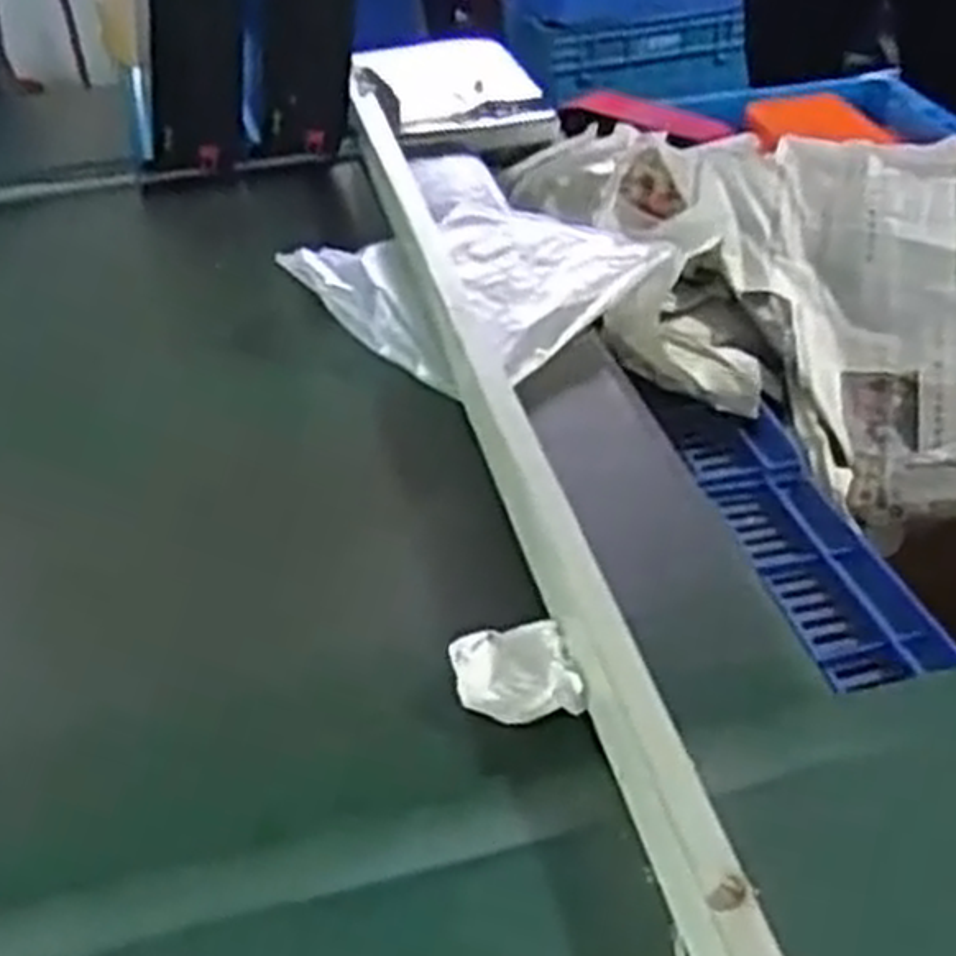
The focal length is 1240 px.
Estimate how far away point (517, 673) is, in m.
0.589
